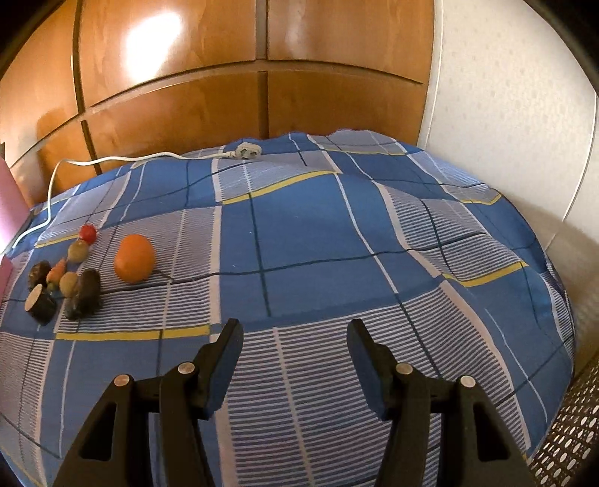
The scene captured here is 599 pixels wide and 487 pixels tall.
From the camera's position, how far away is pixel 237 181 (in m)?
0.249

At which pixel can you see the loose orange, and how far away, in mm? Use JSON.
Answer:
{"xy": [134, 263], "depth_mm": 146}

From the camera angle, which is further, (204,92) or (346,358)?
(204,92)

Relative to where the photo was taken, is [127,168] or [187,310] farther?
[127,168]

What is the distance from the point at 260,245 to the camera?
195 mm

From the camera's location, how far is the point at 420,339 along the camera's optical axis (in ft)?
0.434

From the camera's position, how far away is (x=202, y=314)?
0.146 metres

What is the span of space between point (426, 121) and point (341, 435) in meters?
0.624

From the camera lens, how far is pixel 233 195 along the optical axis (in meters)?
0.248

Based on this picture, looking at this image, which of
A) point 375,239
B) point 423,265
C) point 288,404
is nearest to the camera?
point 288,404

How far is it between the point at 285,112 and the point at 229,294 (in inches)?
15.27

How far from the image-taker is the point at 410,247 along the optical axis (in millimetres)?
199

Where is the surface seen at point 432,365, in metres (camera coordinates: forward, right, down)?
(0.118, 0.089, 0.067)

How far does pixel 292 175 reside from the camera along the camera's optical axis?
0.236 meters

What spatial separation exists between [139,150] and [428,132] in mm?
657

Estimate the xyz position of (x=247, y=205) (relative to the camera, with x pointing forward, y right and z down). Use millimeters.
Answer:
(237, -50, -59)

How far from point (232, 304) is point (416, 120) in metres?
0.580

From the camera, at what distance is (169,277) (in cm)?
16.9
